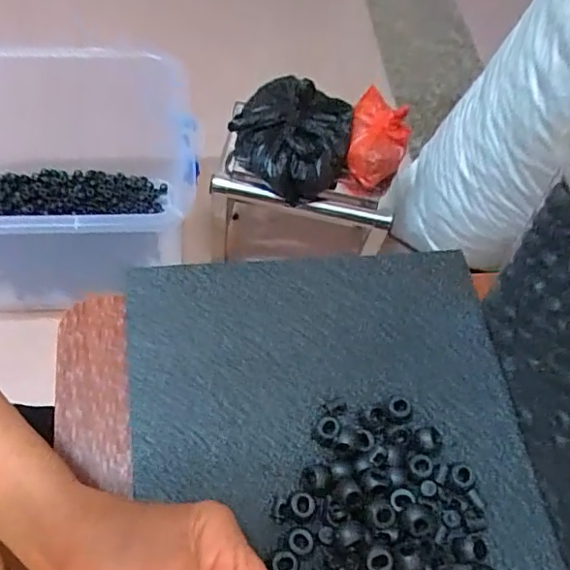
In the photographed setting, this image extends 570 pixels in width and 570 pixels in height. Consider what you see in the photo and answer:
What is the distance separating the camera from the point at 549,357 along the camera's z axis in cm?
32.4

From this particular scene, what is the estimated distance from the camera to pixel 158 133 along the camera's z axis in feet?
3.64

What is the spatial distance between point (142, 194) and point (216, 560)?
3.093 ft

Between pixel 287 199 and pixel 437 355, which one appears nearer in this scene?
pixel 437 355

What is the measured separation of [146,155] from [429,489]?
100.7cm

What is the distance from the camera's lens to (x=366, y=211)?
2.945ft

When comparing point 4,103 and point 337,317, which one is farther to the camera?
point 4,103

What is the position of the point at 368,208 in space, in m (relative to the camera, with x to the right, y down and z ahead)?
(0.131, -0.116, 0.901)

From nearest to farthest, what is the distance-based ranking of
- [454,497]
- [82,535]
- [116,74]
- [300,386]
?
[82,535], [454,497], [300,386], [116,74]

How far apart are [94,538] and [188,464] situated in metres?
0.10

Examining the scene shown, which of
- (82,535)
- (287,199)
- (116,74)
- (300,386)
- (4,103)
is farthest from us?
(4,103)

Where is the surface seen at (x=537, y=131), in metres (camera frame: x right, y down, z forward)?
(0.313, -0.185, 0.735)

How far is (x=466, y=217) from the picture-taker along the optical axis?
94.6cm

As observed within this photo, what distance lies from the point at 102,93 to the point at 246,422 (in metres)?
1.00

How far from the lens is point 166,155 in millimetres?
1131

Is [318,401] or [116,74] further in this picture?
[116,74]

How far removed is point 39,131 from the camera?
4.131 feet

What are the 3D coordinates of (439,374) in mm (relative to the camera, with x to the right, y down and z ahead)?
(104, 62, 366)

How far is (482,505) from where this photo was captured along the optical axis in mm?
316

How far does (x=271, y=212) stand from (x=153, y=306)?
2.478ft

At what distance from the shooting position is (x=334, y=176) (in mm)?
887

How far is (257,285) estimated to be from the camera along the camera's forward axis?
1.253 feet
